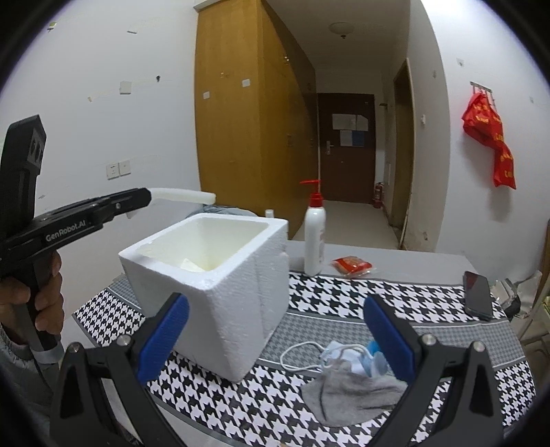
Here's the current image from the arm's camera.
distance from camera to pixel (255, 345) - 24 centimeters
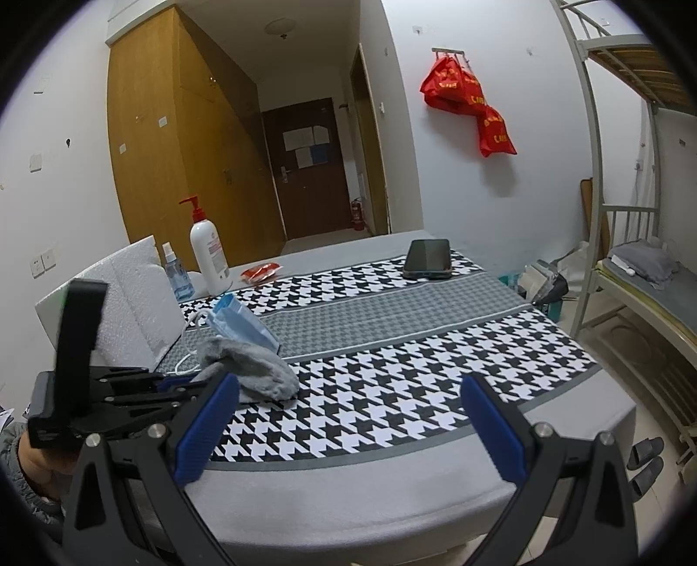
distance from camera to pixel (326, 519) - 12 centimeters
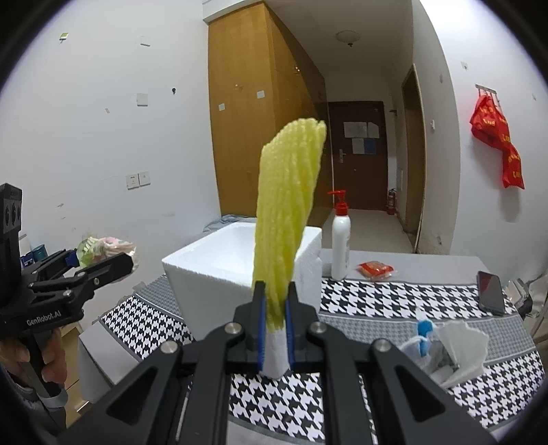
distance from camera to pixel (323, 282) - 46 centimeters
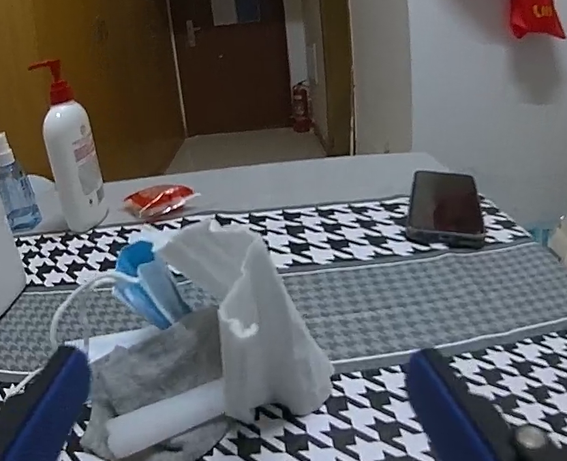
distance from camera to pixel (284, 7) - 345 centimeters
